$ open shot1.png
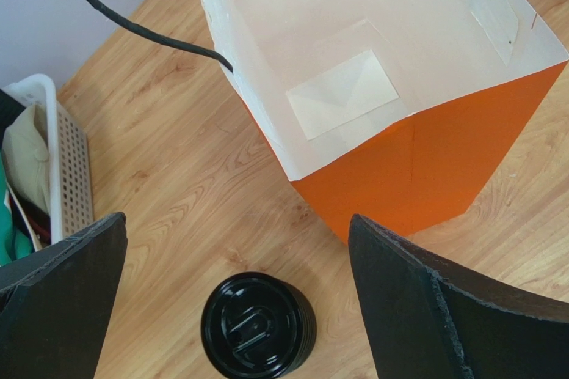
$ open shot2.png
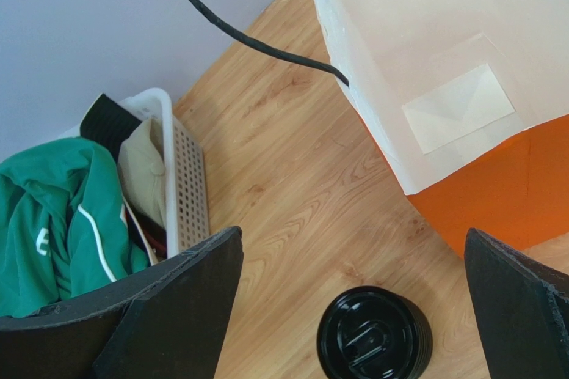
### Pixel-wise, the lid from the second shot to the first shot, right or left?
left

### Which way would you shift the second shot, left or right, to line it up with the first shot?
left

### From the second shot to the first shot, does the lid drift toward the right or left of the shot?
left

